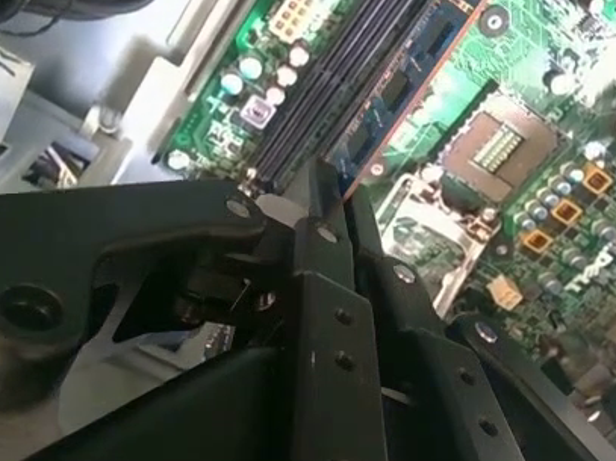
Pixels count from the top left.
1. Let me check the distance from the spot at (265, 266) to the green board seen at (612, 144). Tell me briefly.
About 20.6cm apart.
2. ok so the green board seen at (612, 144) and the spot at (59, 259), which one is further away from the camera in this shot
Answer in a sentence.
The green board seen at (612, 144) is more distant.
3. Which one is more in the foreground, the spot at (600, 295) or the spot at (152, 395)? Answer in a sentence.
Pretty sure it's the spot at (152, 395).
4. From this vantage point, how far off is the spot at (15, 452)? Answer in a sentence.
I'd say 6.4cm.
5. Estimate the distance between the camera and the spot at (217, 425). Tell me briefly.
7.3cm or so.
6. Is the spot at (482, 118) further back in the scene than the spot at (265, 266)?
Yes.
